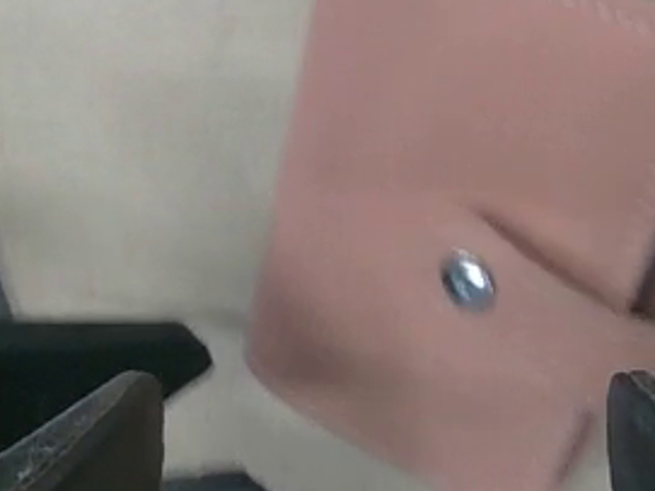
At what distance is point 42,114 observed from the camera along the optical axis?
273mm

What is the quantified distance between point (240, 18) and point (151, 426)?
0.104m

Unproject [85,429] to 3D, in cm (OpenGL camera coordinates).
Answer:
(-2.7, -2.1, -12.0)

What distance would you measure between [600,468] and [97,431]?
0.117 m

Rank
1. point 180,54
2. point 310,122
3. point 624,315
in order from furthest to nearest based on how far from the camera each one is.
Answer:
point 180,54 → point 310,122 → point 624,315

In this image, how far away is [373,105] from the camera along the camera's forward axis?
18.0 centimetres

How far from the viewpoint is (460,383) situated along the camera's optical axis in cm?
18.8

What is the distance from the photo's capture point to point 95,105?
0.258 m

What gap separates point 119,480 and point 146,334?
89 mm

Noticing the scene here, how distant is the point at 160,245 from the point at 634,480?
0.511 ft

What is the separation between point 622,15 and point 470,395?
2.90 inches

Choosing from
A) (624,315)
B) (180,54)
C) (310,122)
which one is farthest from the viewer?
(180,54)

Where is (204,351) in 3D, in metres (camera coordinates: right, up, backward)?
(-0.025, -0.022, -0.219)

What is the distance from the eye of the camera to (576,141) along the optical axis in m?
0.158

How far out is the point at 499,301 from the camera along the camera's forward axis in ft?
0.570

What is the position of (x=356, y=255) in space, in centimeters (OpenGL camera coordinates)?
(0.5, -0.2, -19.1)

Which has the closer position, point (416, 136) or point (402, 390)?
point (416, 136)

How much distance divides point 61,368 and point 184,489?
46 millimetres

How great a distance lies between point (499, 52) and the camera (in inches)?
6.37

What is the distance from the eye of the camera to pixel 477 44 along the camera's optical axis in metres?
0.164

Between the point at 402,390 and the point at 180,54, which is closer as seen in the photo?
the point at 402,390

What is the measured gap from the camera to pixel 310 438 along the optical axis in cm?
25.5
